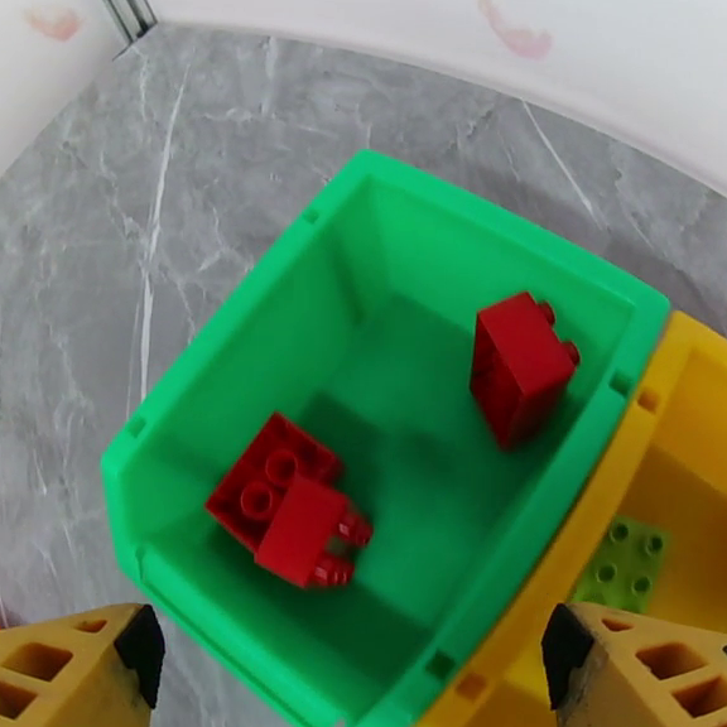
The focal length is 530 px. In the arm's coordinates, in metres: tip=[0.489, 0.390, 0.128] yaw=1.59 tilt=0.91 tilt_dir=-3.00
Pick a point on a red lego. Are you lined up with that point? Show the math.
Red lego: pixel (314, 524)
Going straight down, the gripper lands at: (400, 618)
Error right in the picture ≈ -0.022 m
Error up in the picture ≈ 0.032 m
Picture right, in the arm's axes = (cos(yaw), sin(yaw)) = (cos(1.59), sin(1.59)) = (-0.019, 1.000)
Picture up, in the arm's axes = (-sin(yaw), cos(yaw)) = (-1.000, -0.019)
Move = error right × picture right + error up × picture up = -0.022 × (-0.019, 1.000) + 0.032 × (-1.000, -0.019) = (-0.032, -0.023) m
Goal = tip + move = (0.489, 0.390) + (-0.032, -0.023) = (0.457, 0.367) m
Length of the move = √((-0.032)² + (-0.023)²) = 0.039 m
Lined up (within 0.02 m)? 0.039 ≥ 0.02, so no
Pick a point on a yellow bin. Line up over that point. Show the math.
Yellow bin: pixel (718, 457)
Going straight down, the gripper lands at: (400, 618)
Error right in the picture ≈ 0.129 m
Error up in the picture ≈ 0.046 m
Picture right, in the arm's axes = (cos(yaw), sin(yaw)) = (cos(1.59), sin(1.59)) = (-0.019, 1.000)
Picture up, in the arm's axes = (-sin(yaw), cos(yaw)) = (-1.000, -0.019)
Move = error right × picture right + error up × picture up = 0.129 × (-0.019, 1.000) + 0.046 × (-1.000, -0.019) = (-0.048, 0.128) m
Goal = tip + move = (0.489, 0.390) + (-0.048, 0.128) = (0.441, 0.518) m
Length of the move = √((-0.048)² + 0.128²) = 0.137 m
Lined up already (within 0.02 m)? 0.137 ≥ 0.02, so no
